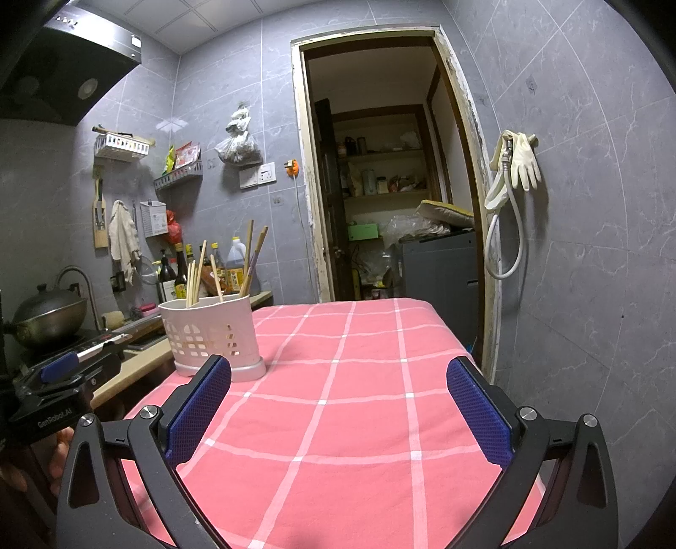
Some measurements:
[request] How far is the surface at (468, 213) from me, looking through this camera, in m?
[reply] About 1.270 meters.
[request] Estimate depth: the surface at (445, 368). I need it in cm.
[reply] Somewhere near 32.2 centimeters.
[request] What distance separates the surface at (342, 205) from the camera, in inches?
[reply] Roughly 70.8 inches.
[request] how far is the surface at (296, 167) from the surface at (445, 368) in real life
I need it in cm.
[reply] The distance is about 92.6 centimeters.
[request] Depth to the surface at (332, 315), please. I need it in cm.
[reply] Around 59.9 centimeters.
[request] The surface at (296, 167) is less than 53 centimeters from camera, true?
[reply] No.
